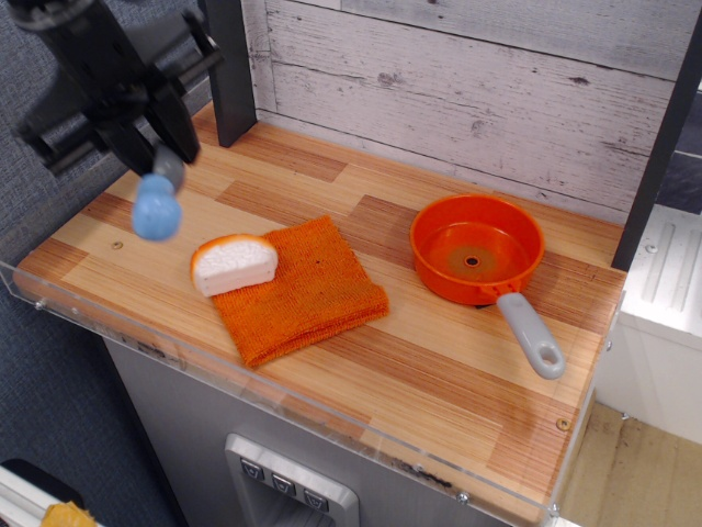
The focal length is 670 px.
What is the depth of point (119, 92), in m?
0.307
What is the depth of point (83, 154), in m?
0.326
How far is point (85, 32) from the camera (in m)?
0.282
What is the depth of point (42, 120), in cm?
30.6
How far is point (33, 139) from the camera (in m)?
0.303
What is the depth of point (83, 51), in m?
0.287
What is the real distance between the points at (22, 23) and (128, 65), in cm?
4.8
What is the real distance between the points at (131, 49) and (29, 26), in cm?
4.5
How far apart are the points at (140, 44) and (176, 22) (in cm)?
2.0
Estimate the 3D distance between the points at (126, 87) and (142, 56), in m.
0.018
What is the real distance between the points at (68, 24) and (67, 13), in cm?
0.4
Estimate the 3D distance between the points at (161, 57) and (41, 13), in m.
0.058
